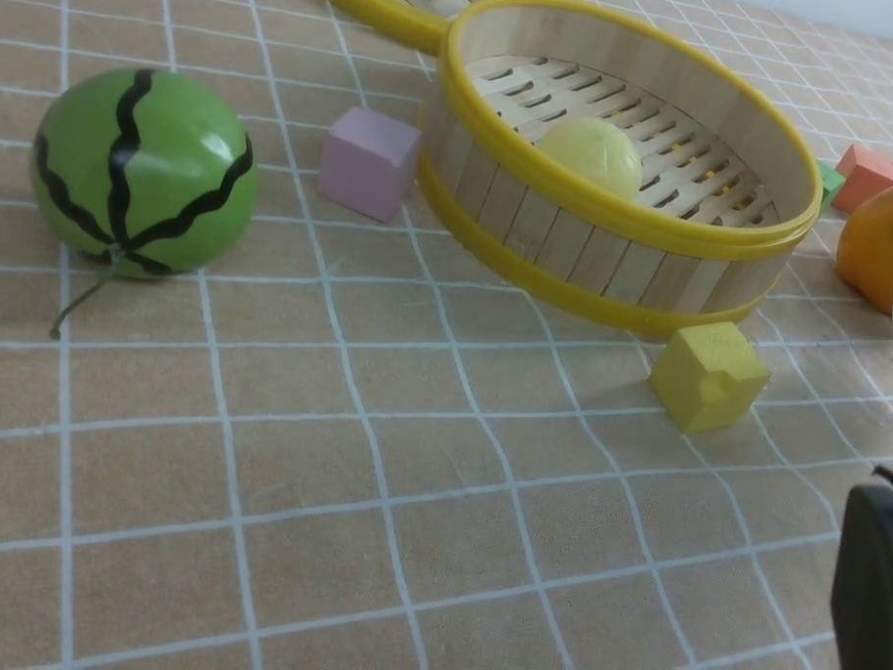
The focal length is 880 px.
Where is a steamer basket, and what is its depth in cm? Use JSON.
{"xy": [662, 263], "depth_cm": 41.2}
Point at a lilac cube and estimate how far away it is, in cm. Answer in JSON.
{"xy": [371, 150], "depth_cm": 40.2}
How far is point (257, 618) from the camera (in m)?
0.268
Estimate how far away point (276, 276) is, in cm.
37.3
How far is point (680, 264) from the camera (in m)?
0.414
